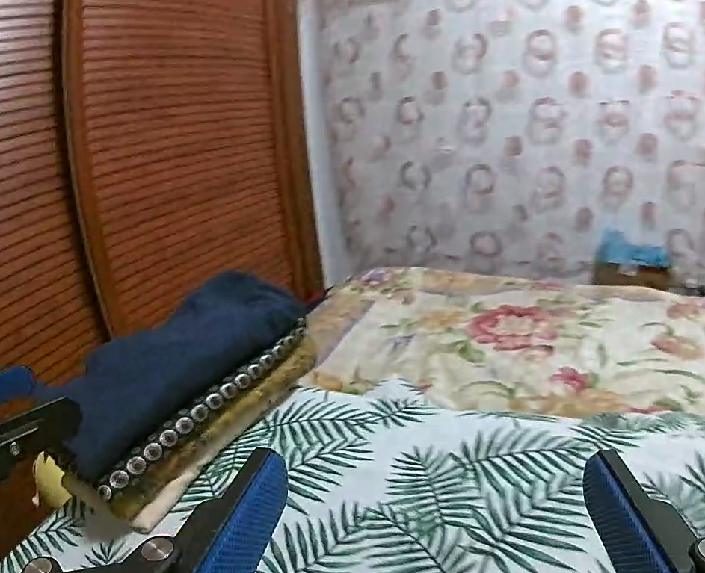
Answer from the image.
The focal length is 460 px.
Find the distance between the spot at (451,224) and the camera.
A: 193.0 inches B: 86.0 inches C: 128.8 inches
B
From the camera, how far is the spot at (128,81)?
A: 22.7 inches B: 15.2 inches C: 50.8 inches D: 34.0 inches
D
How far does the spot at (348,478) lie from the point of view of this shot?
A: 7.4 inches B: 14.9 inches
B
The spot at (590,326) or the spot at (342,240): which one is farther away from the camera?
A: the spot at (590,326) B: the spot at (342,240)
B
